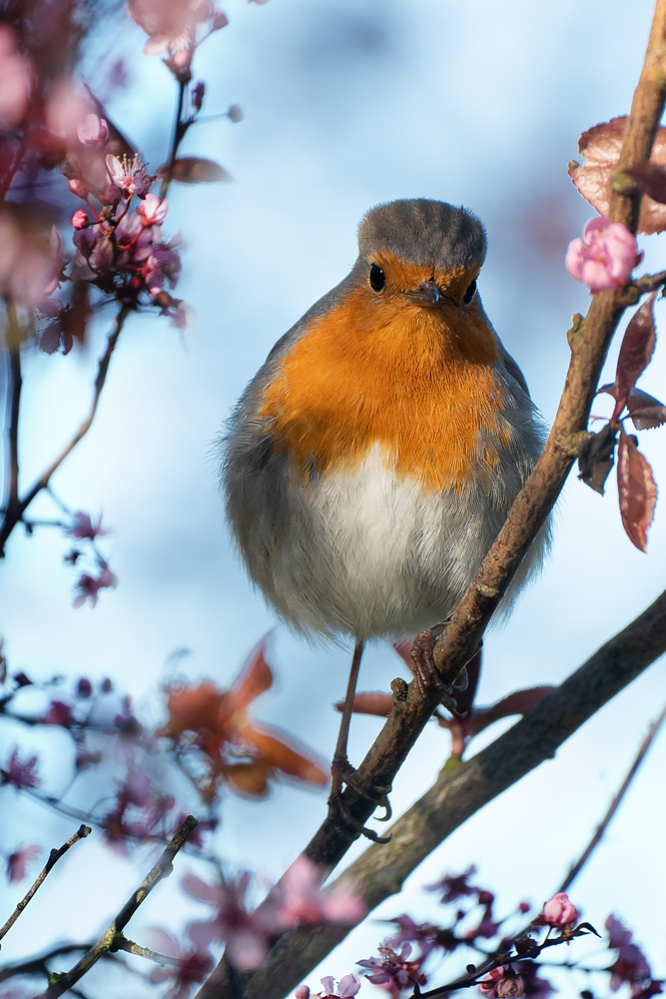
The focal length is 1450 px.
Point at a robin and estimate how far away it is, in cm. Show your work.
Location: (381, 443)
Opposite edges: (333, 790), (433, 203)
Apparent span = sqrt((433 - 333)^2 + (790 - 203)^2) = 595 px
Actual span: about 12.0 cm
Depth = focal length * actual span / apparent span = 1450 * 12.0 / 595 = 29.2 cm
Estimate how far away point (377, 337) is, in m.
0.29
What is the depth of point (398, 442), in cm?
28.3
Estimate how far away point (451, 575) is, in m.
0.29
